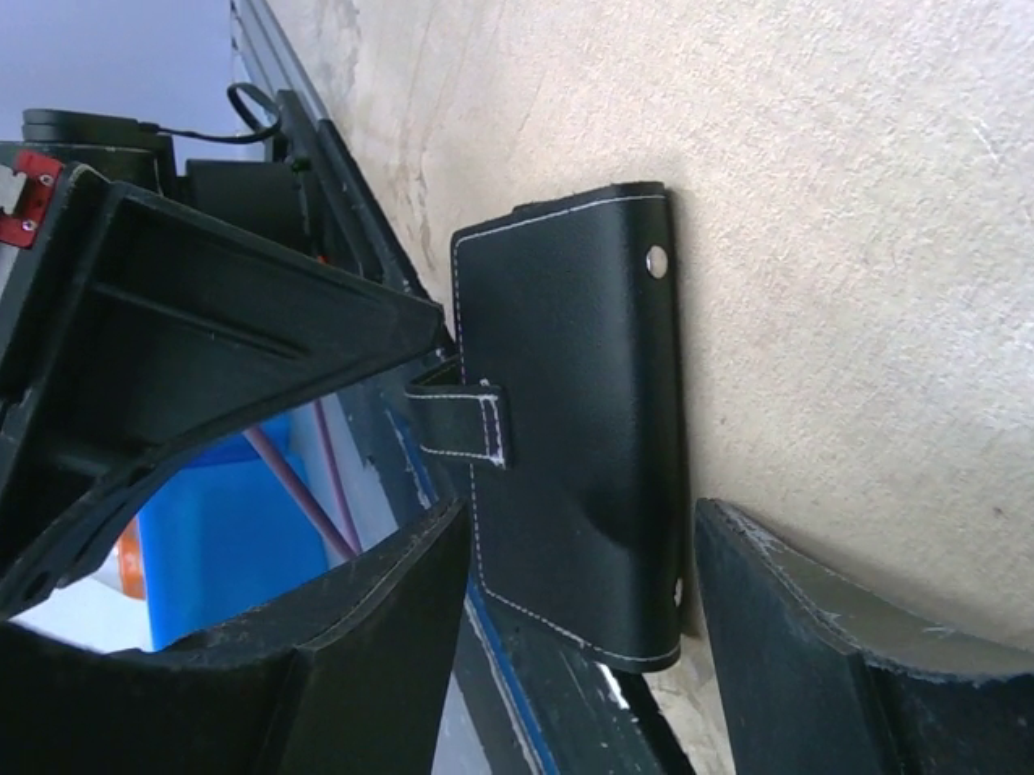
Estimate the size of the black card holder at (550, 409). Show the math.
Real size ≈ 10.5 cm
Opposite edges: (534, 205), (557, 635)
Size in pixels = √((557 - 534)² + (635 - 205)²) = 431 px
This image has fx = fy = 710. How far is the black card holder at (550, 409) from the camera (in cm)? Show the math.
Depth = focal length · real size / size in pixels = 710 · 10.5 / 431 = 17.3 cm
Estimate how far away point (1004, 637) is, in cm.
10.1
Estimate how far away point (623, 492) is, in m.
0.150
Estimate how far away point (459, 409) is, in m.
0.192
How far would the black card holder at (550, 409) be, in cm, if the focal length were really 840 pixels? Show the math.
Depth = focal length · real size / size in pixels = 840 · 10.5 / 431 = 20.5 cm
